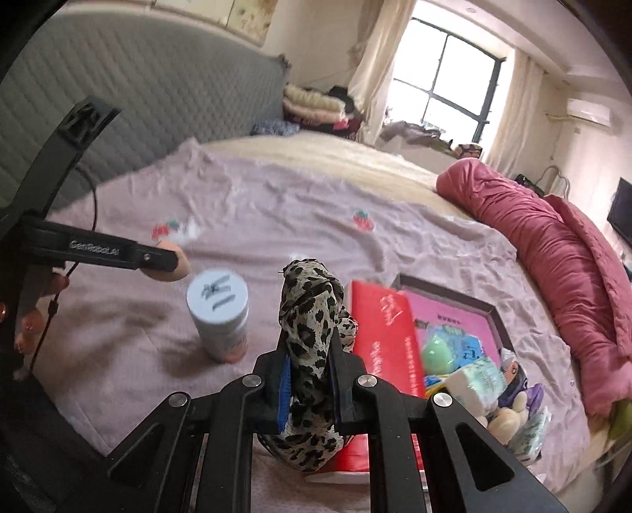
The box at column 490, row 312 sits 0.37 meters from the camera.
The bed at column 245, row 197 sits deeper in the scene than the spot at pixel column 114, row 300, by 0.29 meters.
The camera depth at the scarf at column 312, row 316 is 0.10 meters.
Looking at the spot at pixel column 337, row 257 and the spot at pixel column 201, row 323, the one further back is the spot at pixel column 337, row 257.
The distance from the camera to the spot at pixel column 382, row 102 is 2.11 meters.
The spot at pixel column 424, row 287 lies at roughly 0.37 meters from the camera.
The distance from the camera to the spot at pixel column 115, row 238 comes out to 0.11 meters.
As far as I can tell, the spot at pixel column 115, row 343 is 0.19 meters from the camera.
